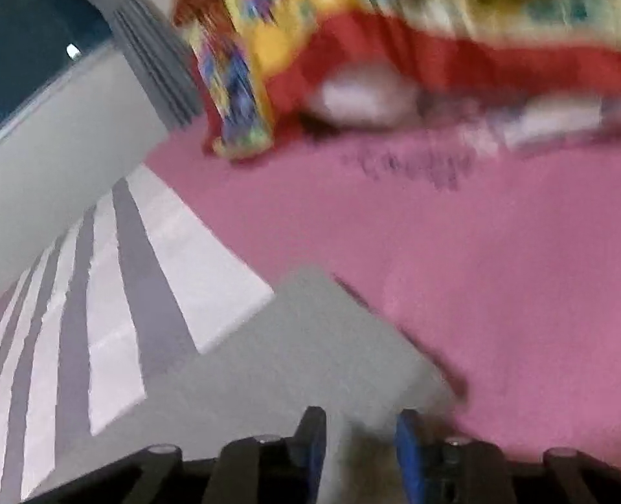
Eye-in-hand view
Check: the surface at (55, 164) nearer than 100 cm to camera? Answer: No
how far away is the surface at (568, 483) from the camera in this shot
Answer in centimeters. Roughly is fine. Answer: Maybe 7 cm.
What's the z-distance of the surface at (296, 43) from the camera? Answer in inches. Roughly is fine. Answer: Close to 16 in.
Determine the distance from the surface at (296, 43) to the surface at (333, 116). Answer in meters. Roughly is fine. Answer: Around 0.08 m.
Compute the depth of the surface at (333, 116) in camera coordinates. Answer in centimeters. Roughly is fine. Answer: Depth: 45 cm.
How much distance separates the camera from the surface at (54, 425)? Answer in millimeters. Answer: The depth is 355 mm.
